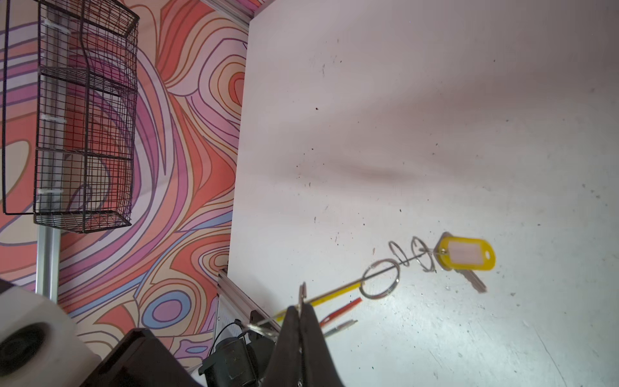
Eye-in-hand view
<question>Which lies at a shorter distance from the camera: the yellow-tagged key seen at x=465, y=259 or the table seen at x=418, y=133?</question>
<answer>the yellow-tagged key</answer>
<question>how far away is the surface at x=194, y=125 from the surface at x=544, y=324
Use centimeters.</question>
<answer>71.3cm</answer>
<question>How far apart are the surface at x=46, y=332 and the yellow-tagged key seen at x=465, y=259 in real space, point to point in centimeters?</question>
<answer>34.0cm</answer>
